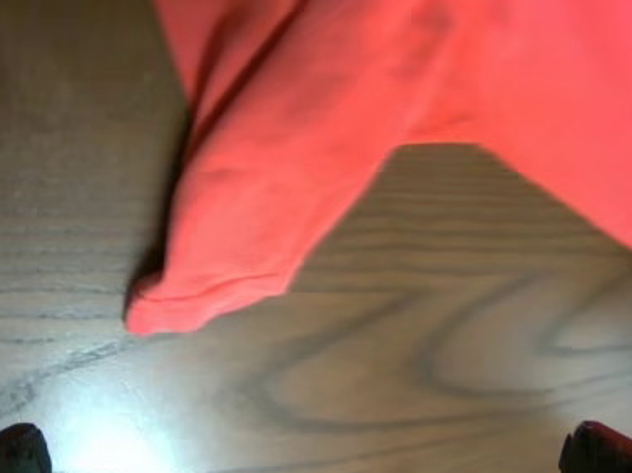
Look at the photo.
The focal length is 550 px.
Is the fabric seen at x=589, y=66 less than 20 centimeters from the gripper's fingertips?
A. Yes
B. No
B
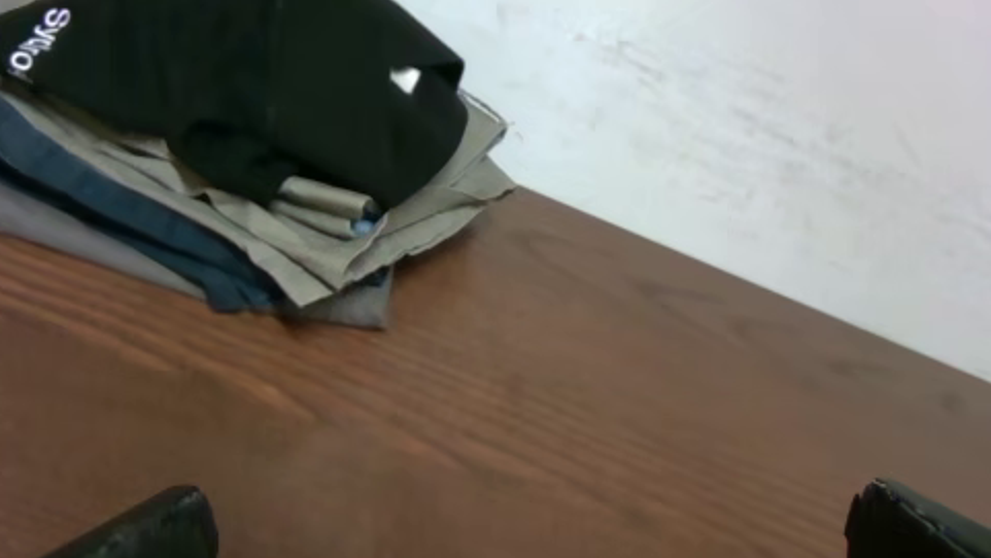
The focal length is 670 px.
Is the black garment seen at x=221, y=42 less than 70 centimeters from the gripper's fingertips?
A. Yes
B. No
A
